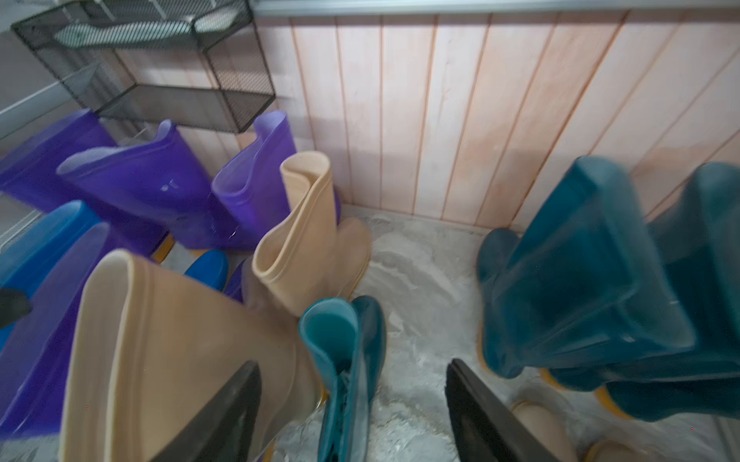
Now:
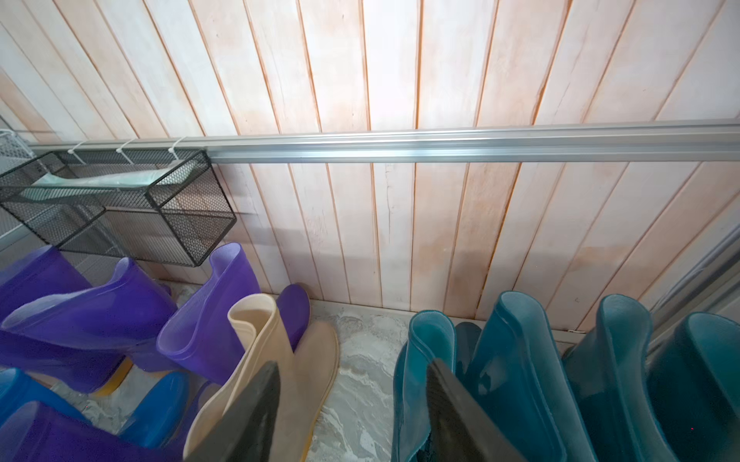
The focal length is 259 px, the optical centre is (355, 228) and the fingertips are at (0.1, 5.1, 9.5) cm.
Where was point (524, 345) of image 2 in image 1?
[600, 203]
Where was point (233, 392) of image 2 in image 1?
[291, 232]
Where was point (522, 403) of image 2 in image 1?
[585, 257]
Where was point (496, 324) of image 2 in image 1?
[564, 190]
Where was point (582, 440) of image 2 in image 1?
[662, 273]
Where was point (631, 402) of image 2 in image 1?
[727, 252]
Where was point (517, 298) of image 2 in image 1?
[596, 162]
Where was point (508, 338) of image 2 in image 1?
[576, 202]
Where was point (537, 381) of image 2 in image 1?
[613, 230]
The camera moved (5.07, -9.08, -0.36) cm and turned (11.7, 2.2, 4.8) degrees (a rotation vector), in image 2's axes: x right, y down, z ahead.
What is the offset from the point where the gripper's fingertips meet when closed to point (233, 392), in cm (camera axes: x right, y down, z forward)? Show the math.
Same point in image 1: (291, 232)
Lens distortion: small, but non-square pixels can throw off triangulation
Depth by eye: about 24.7 cm
Right of the camera: about -11.6 cm
Down from the camera: about 14.7 cm
Offset = (right, down, depth) - fingertips = (-11.6, 14.7, 24.7) - (0.1, 5.1, 9.5) = (-11.7, 9.6, 15.2) cm
Between the fingers? no
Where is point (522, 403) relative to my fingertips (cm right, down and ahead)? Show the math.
Same point in image 1: (585, 257)
Lens distortion: small, but non-square pixels can throw off triangulation
Depth by eye: about 23.1 cm
Right of the camera: about 15.0 cm
Down from the camera: about 14.7 cm
Offset = (right, down, depth) - fingertips = (15.0, 14.7, 23.1) - (0.1, 5.1, 9.5) = (14.9, 9.6, 13.6) cm
Between the fingers? no
